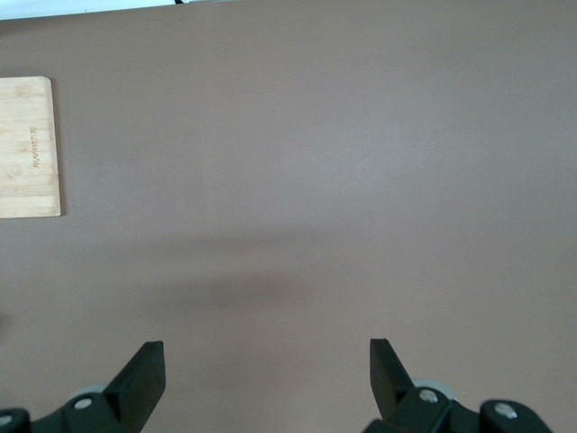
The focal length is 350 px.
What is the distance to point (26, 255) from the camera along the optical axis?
625mm

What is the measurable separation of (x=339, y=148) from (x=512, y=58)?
0.316m

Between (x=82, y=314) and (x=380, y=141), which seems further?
(x=82, y=314)

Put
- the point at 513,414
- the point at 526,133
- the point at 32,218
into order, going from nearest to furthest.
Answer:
the point at 513,414
the point at 526,133
the point at 32,218

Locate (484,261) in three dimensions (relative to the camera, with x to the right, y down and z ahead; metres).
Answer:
(0.330, 0.074, 0.590)

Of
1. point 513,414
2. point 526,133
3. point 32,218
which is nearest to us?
point 513,414

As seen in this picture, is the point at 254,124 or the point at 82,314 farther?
the point at 82,314

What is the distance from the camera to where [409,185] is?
58.7cm

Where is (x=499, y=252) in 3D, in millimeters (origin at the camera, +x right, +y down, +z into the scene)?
(353, 58, 587)

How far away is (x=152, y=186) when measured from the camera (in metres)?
0.607

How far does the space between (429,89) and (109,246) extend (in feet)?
2.013

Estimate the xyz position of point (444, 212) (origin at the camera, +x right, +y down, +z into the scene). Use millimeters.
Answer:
(260, -9, 587)

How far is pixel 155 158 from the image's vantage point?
0.603 meters

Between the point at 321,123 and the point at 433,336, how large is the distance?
41.4 centimetres

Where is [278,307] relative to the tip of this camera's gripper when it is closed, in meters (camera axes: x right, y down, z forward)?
(-0.011, 0.097, 0.448)

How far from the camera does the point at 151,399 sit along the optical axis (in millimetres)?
133

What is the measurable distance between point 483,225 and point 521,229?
0.064 m

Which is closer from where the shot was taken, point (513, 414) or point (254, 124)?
point (513, 414)

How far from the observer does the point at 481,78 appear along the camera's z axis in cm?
56.9

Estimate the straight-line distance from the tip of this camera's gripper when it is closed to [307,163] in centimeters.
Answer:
45.6

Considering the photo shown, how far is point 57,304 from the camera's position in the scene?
630 millimetres

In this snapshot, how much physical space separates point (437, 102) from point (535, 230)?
27.1 cm

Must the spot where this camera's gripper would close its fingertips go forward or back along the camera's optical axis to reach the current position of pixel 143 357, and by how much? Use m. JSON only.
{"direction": "back", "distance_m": 0.034}

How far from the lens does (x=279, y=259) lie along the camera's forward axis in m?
0.606

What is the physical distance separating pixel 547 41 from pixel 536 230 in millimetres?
307

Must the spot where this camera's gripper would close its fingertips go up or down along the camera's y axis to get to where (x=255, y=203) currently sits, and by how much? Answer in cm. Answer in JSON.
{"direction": "up", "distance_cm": 8.5}

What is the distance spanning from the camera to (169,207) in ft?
1.995
